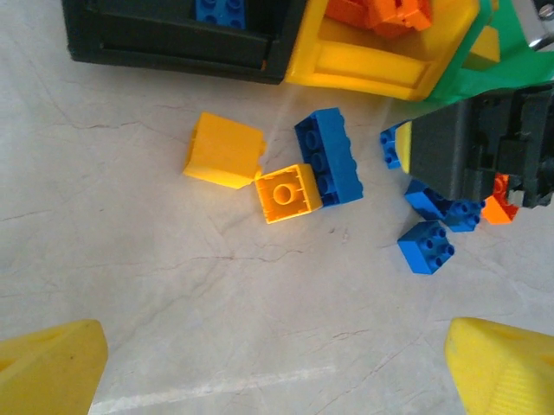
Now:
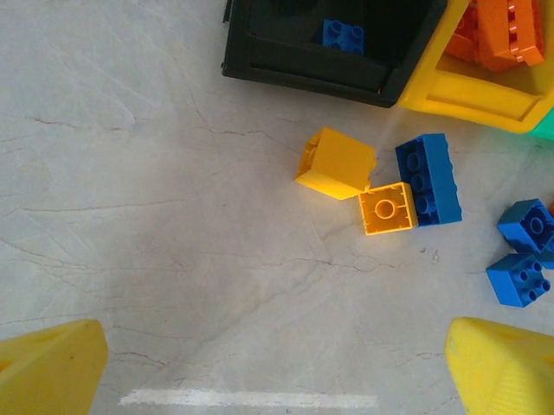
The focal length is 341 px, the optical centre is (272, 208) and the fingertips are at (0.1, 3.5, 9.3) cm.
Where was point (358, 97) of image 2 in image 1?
[242, 75]
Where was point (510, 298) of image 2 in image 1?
[420, 267]
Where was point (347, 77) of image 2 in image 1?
[224, 53]
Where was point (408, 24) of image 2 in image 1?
out of view
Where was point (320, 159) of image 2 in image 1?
[200, 148]
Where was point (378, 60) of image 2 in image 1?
[257, 32]
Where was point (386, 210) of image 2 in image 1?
[285, 195]
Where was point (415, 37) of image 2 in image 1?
[289, 4]
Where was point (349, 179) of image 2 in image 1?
[236, 167]
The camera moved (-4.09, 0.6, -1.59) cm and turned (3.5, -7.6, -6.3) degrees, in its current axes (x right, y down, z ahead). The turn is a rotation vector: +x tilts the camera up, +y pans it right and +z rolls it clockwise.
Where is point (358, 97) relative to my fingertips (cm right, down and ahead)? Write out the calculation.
In image 1: (242, 75)
Lens distortion: small
Corrected for the turn = (242, 75) rotated by (-3.5, 7.6, 6.3) degrees = (301, 99)
Disparity in x = 301 - 358 = -57 px
Pixels from centre = 301 - 272 = 29 px
Depth = (focal length * move right - pixels from centre * move ahead) / disparity = (341 * (-4.09) - 29 * (-1.59)) / (-57) = (-1394.69 - (-46.11)) / (-57) = -1348.58 / (-57) = 23.7 cm
Right of the camera = (x - centre x) * depth / focal length = (358 - 272) * 23.7 / 341 = 6.0 cm
Down from the camera = (y - centre y) * depth / focal length = (97 - 208) * 23.7 / 341 = -7.7 cm
Offset = (right, down, depth) - fingertips = (6.0, -7.7, 23.7) - (0.1, 3.5, 9.3) = (5.9, -11.2, 14.4) cm
Between the fingers? no
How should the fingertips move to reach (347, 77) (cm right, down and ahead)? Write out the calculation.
In image 1: (224, 53)
Lens distortion: small
Corrected for the turn = (224, 53) rotated by (-3.5, 7.6, 6.3) degrees = (286, 77)
Disparity in x = 286 - 347 = -61 px
Pixels from centre = 286 - 272 = 14 px
Depth = (focal length * move right - pixels from centre * move ahead) / disparity = (341 * (-4.09) - 14 * (-1.59)) / (-61) = (-1394.69 - (-22.26)) / (-61) = -1372.43 / (-61) = 22.5 cm
Right of the camera = (x - centre x) * depth / focal length = (347 - 272) * 22.5 / 341 = 4.9 cm
Down from the camera = (y - centre y) * depth / focal length = (77 - 208) * 22.5 / 341 = -8.6 cm
Offset = (right, down, depth) - fingertips = (4.9, -8.6, 22.5) - (0.1, 3.5, 9.3) = (4.8, -12.1, 13.2) cm
Between the fingers? no
